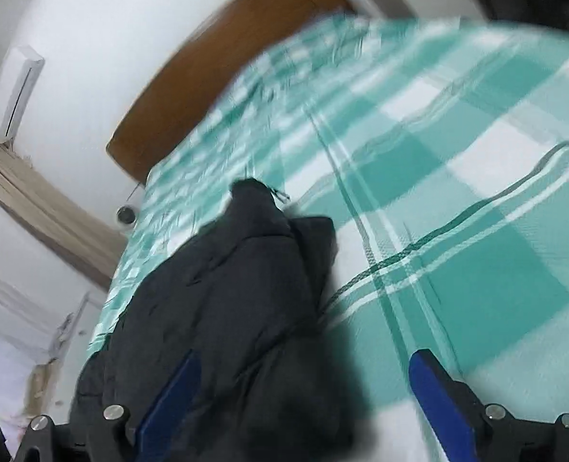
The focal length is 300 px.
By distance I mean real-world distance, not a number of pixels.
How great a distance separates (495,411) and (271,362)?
0.120 m

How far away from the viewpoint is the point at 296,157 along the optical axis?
0.474 m

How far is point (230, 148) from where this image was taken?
1.026 metres

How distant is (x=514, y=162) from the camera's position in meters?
0.167

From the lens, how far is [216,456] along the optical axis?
0.142 metres

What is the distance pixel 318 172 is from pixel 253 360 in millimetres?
278

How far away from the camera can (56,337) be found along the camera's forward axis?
1727 millimetres

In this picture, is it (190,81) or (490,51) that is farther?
(190,81)

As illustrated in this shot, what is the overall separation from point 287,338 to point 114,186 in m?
2.500

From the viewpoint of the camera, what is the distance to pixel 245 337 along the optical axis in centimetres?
17.3

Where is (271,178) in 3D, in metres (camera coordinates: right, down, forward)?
(-0.022, -0.088, 0.489)

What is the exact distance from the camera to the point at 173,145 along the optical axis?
1.839 metres

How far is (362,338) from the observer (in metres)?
0.176

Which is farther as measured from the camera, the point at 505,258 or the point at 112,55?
the point at 112,55

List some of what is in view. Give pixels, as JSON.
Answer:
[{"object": "jacket", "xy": [232, 320]}]

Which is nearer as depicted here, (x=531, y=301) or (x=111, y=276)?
(x=531, y=301)

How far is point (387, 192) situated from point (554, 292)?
6.85 inches

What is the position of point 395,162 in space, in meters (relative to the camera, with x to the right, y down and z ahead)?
(0.110, -0.072, 0.277)
